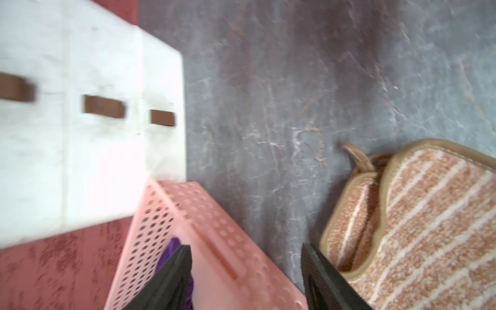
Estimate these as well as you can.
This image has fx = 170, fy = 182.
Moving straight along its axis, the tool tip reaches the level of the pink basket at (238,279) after 3.0 centimetres.
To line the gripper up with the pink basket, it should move 0.7 centimetres left and 7.8 centimetres down.
